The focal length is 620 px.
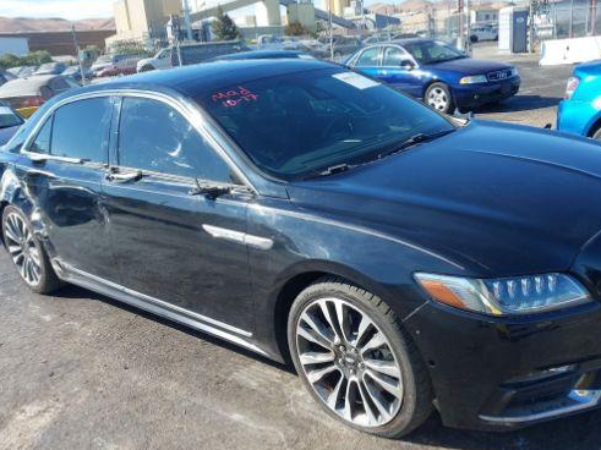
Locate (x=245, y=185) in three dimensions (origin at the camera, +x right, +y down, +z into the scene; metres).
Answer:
(-0.27, -0.20, 3.11)

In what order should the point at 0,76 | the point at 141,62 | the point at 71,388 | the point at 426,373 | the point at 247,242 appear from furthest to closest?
the point at 141,62, the point at 0,76, the point at 71,388, the point at 247,242, the point at 426,373

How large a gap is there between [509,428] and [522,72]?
60.0 ft

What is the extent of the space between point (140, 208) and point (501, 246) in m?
2.09

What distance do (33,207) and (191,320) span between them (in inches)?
73.4

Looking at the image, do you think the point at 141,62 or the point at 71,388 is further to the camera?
the point at 141,62

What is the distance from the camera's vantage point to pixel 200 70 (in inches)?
158

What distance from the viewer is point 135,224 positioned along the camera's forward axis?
3678mm

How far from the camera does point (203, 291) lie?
11.2ft

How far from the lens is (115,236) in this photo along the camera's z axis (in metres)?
3.87

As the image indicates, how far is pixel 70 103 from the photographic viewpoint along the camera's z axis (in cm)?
447

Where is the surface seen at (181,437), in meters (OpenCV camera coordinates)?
(-0.58, 1.03, 3.07)

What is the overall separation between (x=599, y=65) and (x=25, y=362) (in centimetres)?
551

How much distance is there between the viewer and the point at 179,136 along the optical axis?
3510mm

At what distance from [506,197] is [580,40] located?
18.4m

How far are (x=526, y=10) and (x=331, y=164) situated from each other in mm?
27150

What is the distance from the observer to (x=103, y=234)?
13.1ft

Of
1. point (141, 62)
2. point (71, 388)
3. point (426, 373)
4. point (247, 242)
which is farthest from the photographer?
point (141, 62)

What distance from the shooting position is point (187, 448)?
117 inches

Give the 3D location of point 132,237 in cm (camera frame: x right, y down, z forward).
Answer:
(-99, 8, 374)

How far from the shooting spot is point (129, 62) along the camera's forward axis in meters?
35.5

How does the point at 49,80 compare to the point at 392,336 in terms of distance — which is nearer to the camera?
the point at 392,336

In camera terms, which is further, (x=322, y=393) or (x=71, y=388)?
(x=71, y=388)
